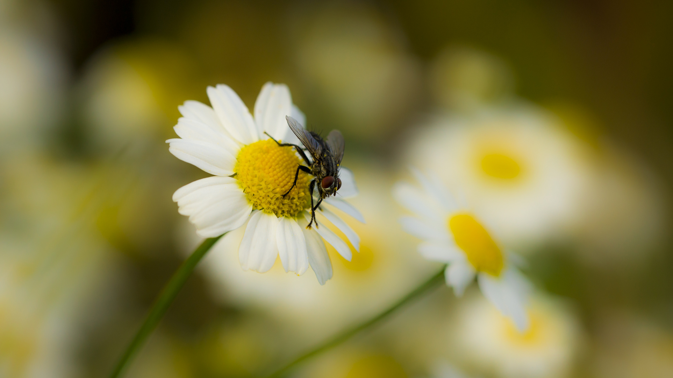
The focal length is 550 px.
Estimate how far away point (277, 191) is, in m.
0.050
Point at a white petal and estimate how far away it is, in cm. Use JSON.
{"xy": [213, 205], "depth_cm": 4.5}
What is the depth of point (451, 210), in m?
0.065
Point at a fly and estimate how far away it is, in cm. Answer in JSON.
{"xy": [320, 161], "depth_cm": 5.6}
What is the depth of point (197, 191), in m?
0.045
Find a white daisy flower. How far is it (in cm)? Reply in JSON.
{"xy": [257, 181], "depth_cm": 4.9}
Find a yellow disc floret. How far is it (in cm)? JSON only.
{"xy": [272, 179], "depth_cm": 5.0}
